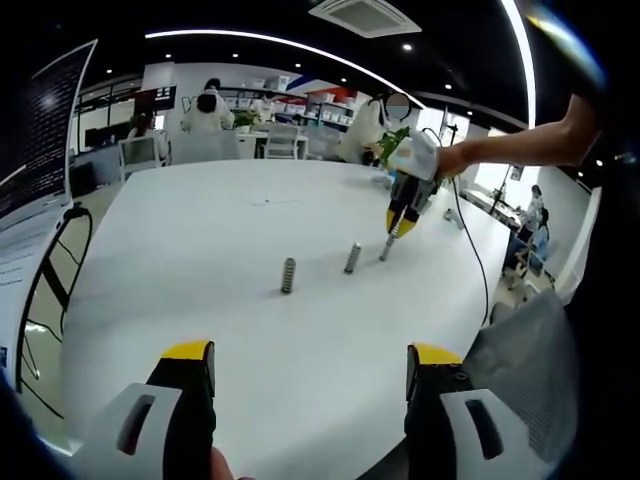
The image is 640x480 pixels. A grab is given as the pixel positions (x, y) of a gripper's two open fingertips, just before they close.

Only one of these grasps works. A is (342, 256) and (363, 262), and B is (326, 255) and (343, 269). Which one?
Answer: A

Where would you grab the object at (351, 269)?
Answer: [[344, 253], [362, 266]]

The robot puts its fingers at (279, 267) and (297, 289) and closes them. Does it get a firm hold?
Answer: Yes

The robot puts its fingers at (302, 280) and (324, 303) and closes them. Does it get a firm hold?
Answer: No

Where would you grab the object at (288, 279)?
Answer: [[281, 270], [295, 286]]

